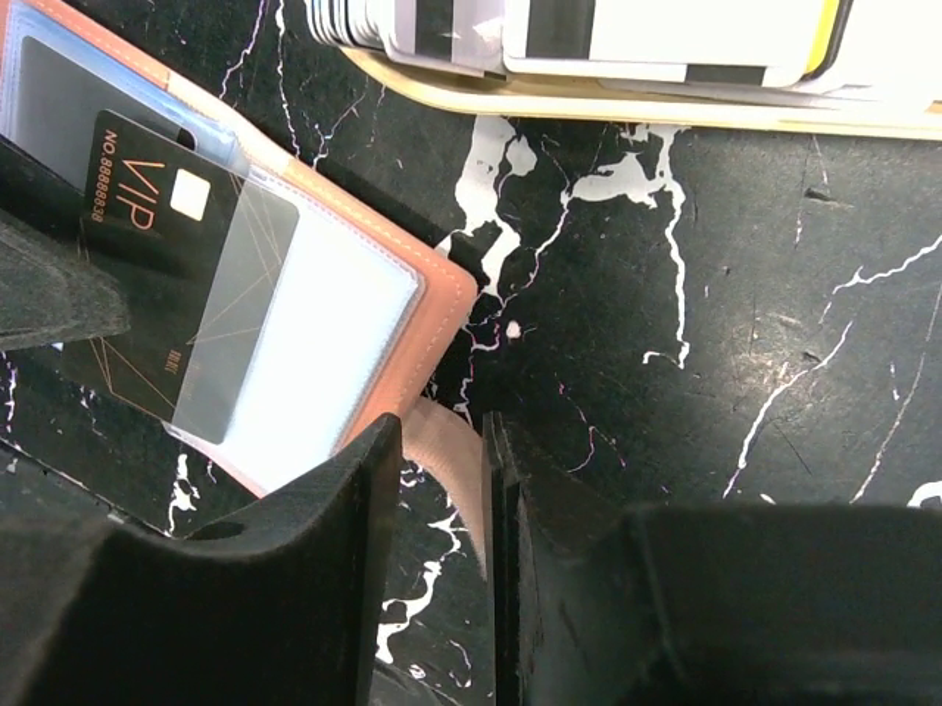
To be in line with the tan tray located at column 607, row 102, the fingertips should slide 1.2 inches right.
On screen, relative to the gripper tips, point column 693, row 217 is higher.
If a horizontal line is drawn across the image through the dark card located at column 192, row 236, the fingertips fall below it.
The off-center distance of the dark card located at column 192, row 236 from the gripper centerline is 2.5 inches left.
